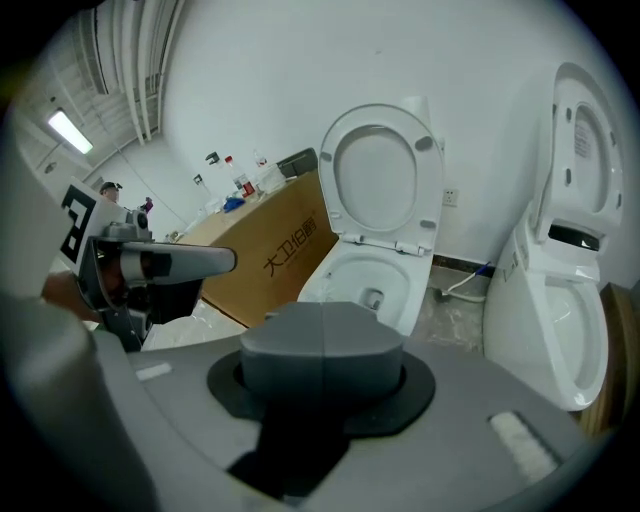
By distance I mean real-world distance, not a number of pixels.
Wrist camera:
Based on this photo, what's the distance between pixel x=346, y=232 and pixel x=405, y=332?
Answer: 38.0 centimetres.
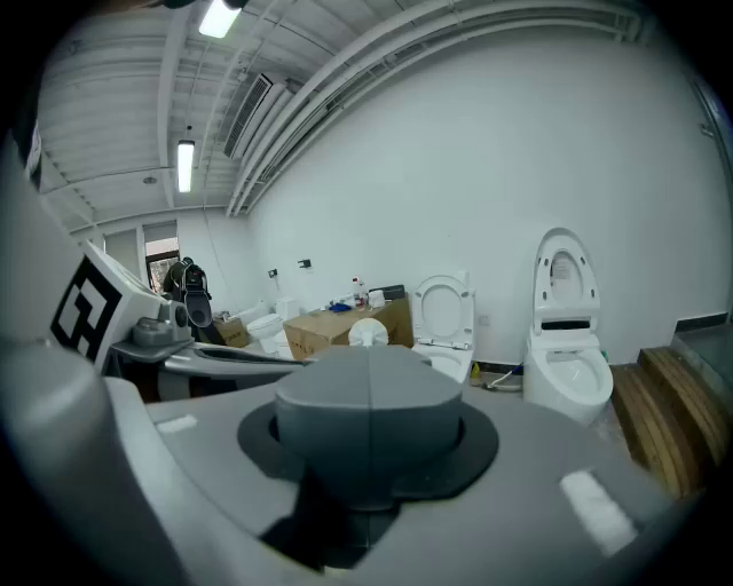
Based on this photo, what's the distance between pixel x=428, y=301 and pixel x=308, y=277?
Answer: 172.9 centimetres.
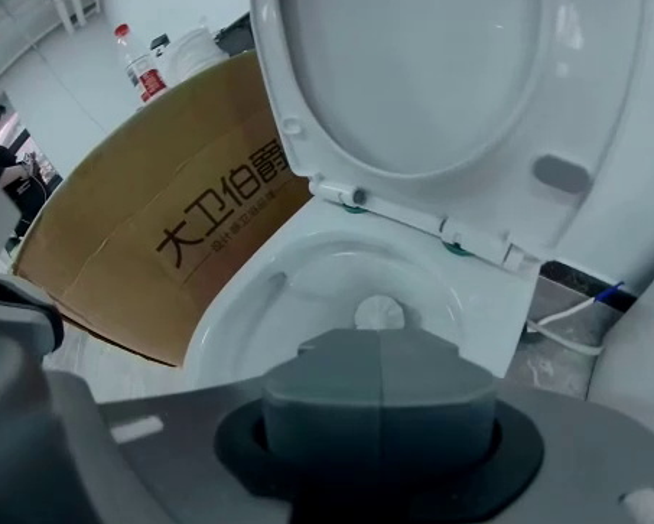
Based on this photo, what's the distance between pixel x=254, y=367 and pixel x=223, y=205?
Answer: 32.3 centimetres.
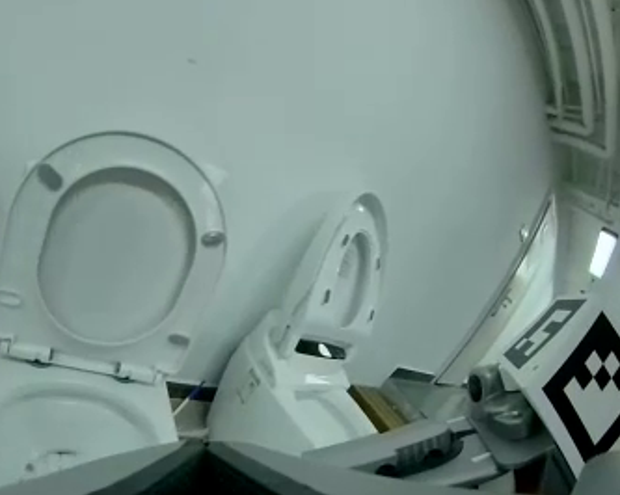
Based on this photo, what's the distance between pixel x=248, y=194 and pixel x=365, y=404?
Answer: 136.1 centimetres.
